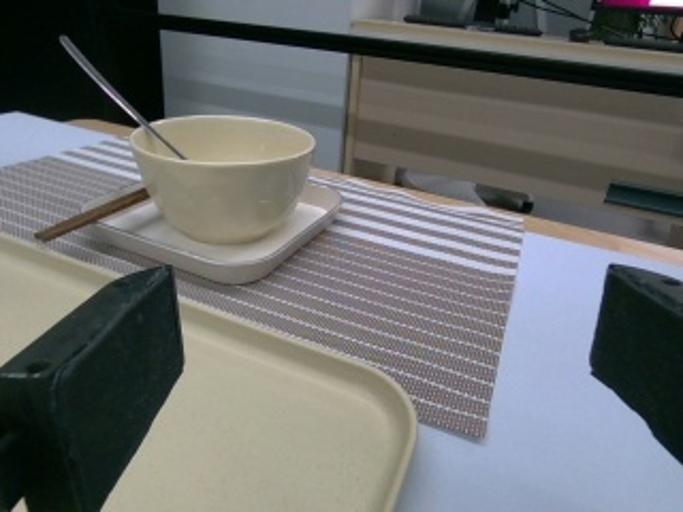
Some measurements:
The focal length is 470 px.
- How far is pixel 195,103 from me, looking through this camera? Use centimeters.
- 163.4 centimeters
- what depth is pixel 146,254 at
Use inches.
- 11.5 inches
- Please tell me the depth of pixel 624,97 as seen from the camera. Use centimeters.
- 115.5 centimeters
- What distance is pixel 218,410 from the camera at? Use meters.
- 0.190 meters
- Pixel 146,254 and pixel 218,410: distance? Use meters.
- 0.140 meters
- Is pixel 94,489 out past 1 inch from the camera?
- yes
